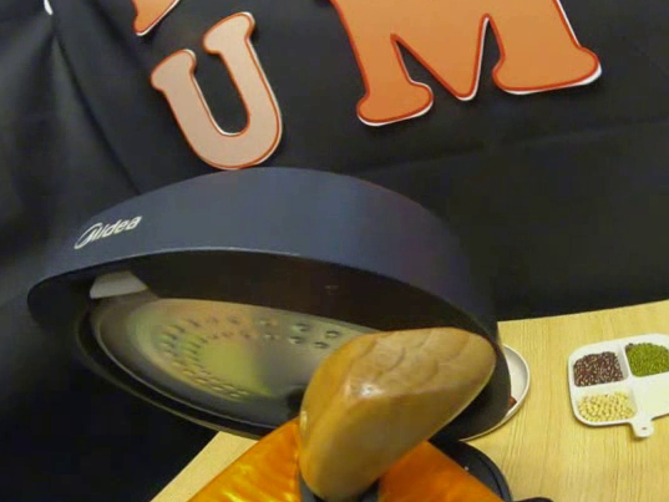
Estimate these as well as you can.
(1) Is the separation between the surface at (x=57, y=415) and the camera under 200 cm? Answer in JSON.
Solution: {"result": true}
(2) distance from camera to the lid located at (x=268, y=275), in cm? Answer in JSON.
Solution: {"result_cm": 9.4}
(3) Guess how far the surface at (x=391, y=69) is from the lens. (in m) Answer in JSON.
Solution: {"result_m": 0.525}
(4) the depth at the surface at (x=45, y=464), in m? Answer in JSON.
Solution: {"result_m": 0.613}
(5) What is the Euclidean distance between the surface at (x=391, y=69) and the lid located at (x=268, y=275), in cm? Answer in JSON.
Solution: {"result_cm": 54.0}
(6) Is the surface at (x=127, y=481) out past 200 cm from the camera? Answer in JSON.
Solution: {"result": false}
